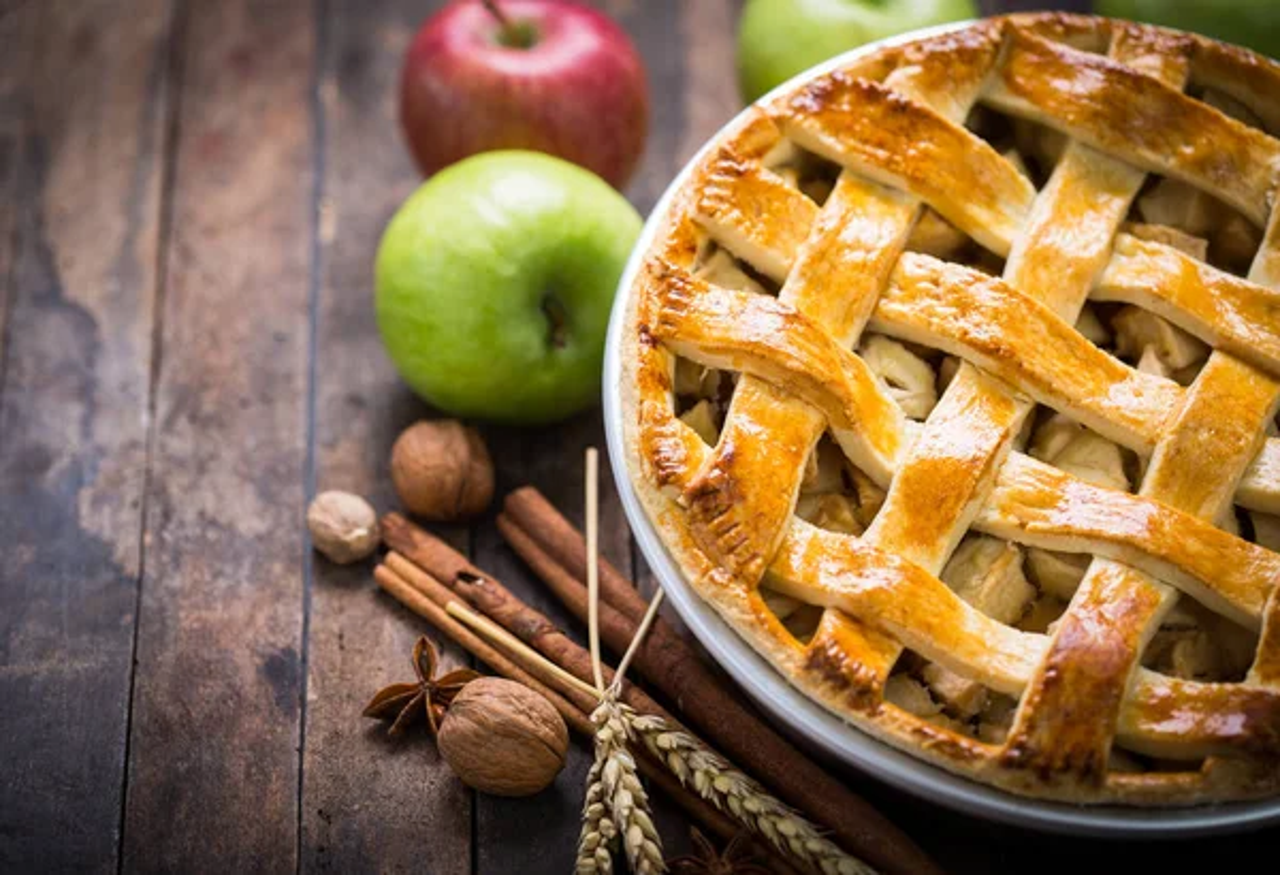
depth to the baked pastry strip near (x=833, y=304): 21 inches
the star anise near (x=419, y=692) z-depth: 22 inches
sensor-to-cinnamon stick near (x=504, y=609) distance: 23 inches
Euclidean distance the baked pastry strip near (x=833, y=304) to the cinnamon stick near (x=504, y=609): 5 inches
the green apple near (x=504, y=284) range from camera: 23 inches
viewer distance to the walnut shell near (x=504, y=739): 21 inches
